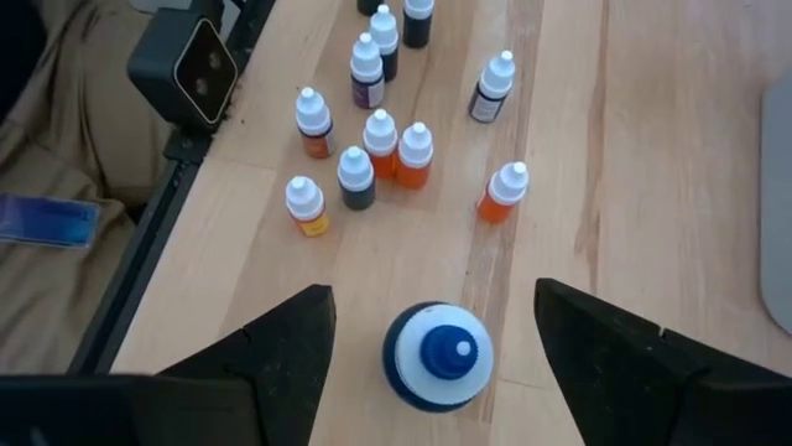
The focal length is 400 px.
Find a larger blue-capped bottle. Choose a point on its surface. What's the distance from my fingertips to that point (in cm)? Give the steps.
Where the fingertips would meet: at (436, 293), depth ≈ 10.9 cm
Larger blue-capped bottle: at (439, 356), depth ≈ 10.6 cm
Ahead = object depth − fingertip depth = 10.6 − 10.9 = -0.3 cm
Right of the fingertips ≈ 0.1 cm
Down from the fingertips ≈ 1.6 cm
Distance = √(ahead² + right² + down²) = √((-0.3)² + 0.1² + 1.6²) = 1.6 cm
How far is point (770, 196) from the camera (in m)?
0.231
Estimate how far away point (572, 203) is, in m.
0.233
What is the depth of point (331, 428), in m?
0.188
